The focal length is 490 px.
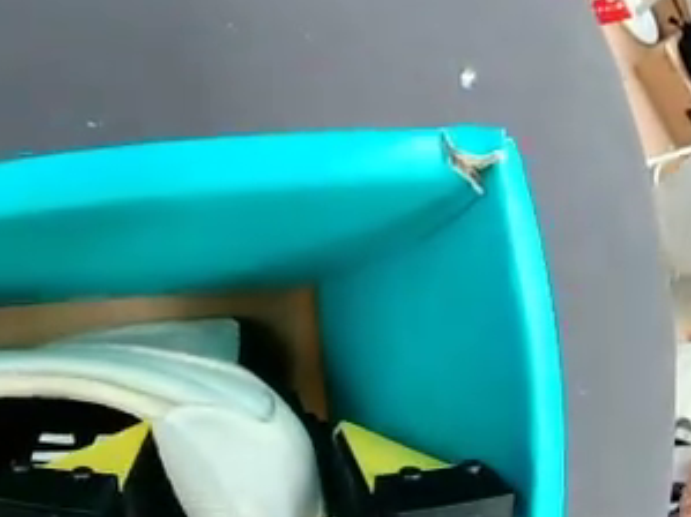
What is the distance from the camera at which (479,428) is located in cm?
8.4

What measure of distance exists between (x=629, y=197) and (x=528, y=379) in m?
0.26

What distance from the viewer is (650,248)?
27.0cm

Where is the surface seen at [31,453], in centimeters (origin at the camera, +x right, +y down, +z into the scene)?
(-9.3, 6.2, 11.8)

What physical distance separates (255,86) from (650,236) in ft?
0.84

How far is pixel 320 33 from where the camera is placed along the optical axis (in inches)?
8.79

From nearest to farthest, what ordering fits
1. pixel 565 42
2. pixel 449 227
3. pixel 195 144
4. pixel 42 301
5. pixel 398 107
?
pixel 195 144
pixel 449 227
pixel 42 301
pixel 398 107
pixel 565 42

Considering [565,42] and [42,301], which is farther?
[565,42]

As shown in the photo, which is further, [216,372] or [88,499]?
[216,372]

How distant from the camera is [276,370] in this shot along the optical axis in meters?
0.19

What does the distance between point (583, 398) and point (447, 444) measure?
0.19 metres

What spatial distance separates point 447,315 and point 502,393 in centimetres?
2.1

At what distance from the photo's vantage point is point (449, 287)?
0.09 metres

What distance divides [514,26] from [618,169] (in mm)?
107

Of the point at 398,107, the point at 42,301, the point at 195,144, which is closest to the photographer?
the point at 195,144

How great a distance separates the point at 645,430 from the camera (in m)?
0.26

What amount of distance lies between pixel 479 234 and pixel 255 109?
15.6cm

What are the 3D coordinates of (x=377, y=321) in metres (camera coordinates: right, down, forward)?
(0.009, 0.017, 0.134)

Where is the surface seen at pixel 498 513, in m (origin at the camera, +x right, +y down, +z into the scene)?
(0.027, 0.041, 0.070)

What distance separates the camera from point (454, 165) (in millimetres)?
72

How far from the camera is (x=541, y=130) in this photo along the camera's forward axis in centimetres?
25.3

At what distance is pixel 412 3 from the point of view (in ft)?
0.79

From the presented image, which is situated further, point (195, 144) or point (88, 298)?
point (88, 298)
